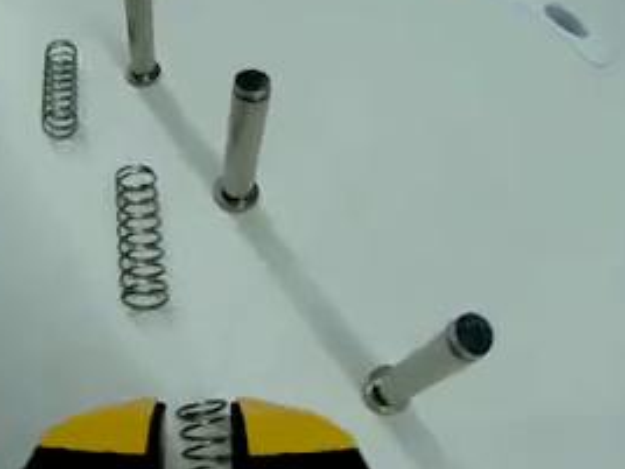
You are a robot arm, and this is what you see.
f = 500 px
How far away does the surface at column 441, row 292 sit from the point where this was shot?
Maybe 7.2 in.

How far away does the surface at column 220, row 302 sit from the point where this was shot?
Maybe 6.4 in.

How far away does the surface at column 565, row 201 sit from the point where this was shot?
Maybe 8.8 in.

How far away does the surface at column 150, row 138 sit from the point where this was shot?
Maybe 7.5 in.

